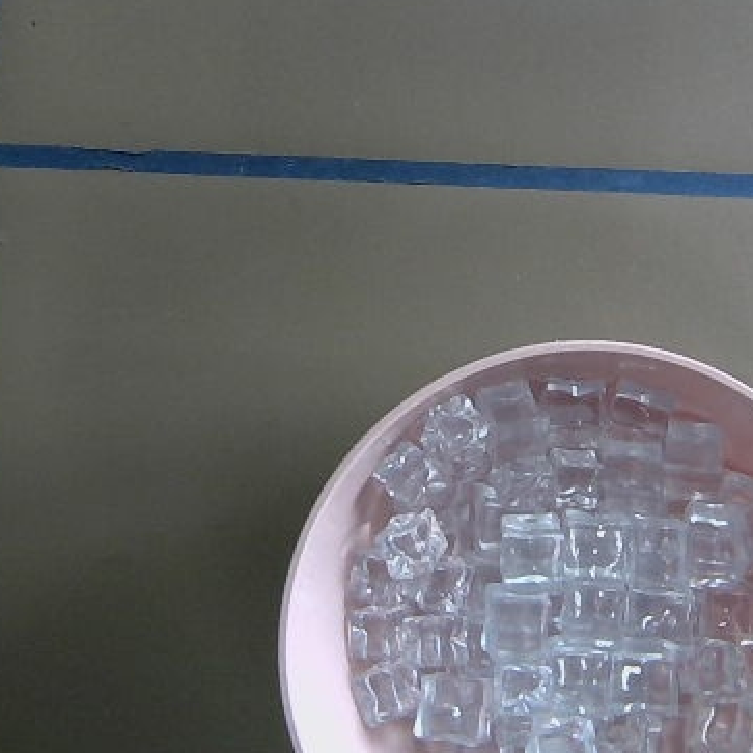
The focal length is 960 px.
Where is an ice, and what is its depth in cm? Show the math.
Location: (455, 702)
Opposite edges: (419, 703), (486, 713)
Size in the image = √((486 - 419)² + (713 - 703)²) = 68 px
Physical size ≈ 2.5 cm
Distance from the camera = focal length × physical size / size in the image = 960 × 2.5 / 68 = 35.3 cm
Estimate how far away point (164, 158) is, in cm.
41.5
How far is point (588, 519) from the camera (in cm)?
35.7
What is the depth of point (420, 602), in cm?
35.8
